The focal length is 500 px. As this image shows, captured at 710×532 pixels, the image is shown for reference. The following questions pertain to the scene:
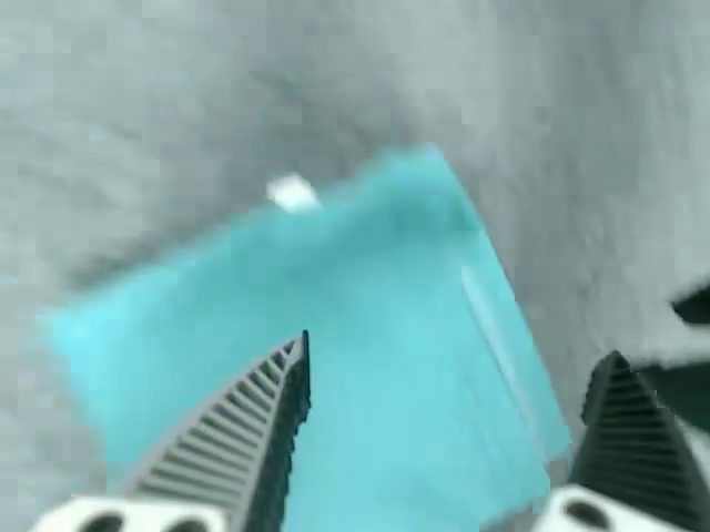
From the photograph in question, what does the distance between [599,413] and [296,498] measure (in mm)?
148

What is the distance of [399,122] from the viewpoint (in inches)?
8.56

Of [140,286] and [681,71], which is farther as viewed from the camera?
[681,71]

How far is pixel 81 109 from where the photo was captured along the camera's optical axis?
7.73 inches

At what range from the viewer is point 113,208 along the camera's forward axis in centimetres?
19.8

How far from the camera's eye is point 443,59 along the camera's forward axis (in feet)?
0.724

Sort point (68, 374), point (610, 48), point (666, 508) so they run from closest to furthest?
point (666, 508)
point (68, 374)
point (610, 48)

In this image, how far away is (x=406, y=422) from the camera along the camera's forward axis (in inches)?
8.51

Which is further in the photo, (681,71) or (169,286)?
(681,71)

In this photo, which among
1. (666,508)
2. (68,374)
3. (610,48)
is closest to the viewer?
(666,508)

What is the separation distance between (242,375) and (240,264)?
4.02 inches

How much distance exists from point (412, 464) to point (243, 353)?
87 millimetres

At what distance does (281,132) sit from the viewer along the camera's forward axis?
0.684 feet

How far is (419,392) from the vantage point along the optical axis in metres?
0.217

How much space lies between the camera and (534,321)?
0.746 feet

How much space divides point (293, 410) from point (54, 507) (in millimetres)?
147

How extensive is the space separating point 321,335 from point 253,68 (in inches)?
4.48

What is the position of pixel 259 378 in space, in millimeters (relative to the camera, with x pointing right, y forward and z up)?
(-20, 106, -24)

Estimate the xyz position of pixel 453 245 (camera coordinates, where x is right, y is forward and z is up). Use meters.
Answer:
(0.044, 0.220, 0.010)

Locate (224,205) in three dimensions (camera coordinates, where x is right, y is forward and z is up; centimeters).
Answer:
(-5.2, 20.5, 2.6)

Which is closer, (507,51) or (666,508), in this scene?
(666,508)

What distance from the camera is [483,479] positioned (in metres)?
0.222

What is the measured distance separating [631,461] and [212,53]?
19.8 cm
